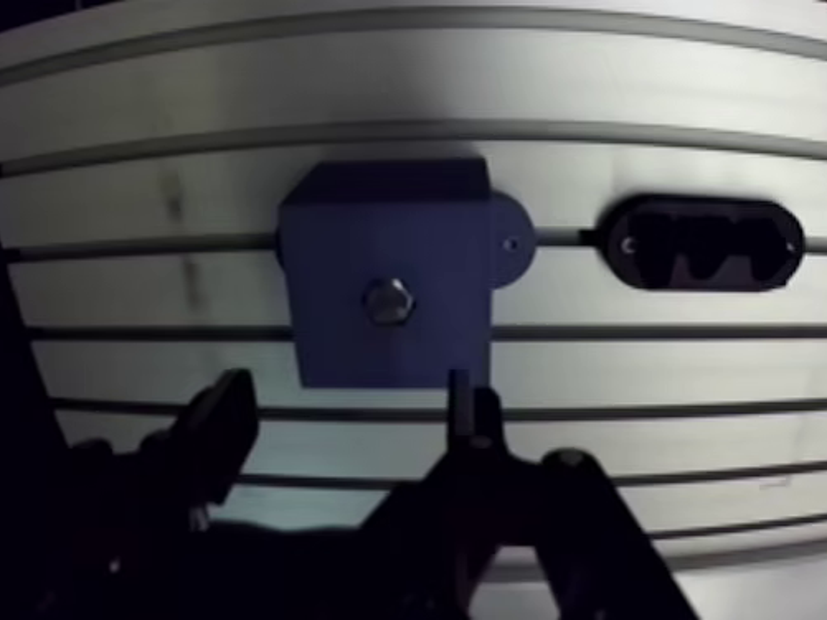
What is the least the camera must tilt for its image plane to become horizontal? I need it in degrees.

27

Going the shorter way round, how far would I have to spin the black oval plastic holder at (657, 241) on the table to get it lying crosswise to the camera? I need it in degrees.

4

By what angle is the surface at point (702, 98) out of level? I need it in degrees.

0

